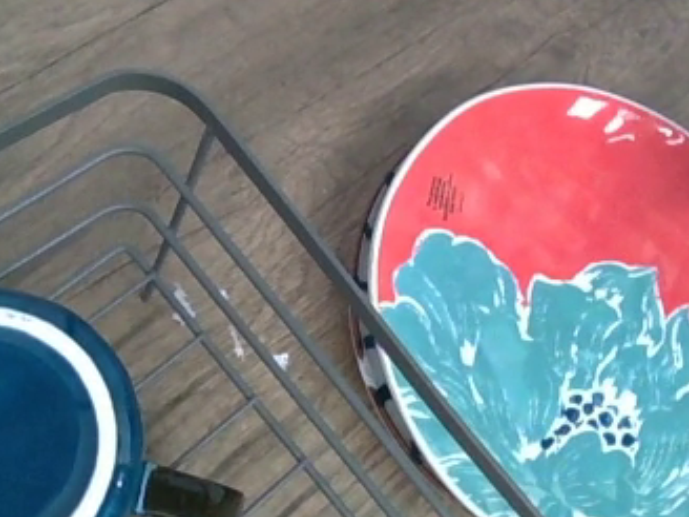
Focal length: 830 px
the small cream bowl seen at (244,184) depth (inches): No small cream bowl visible.
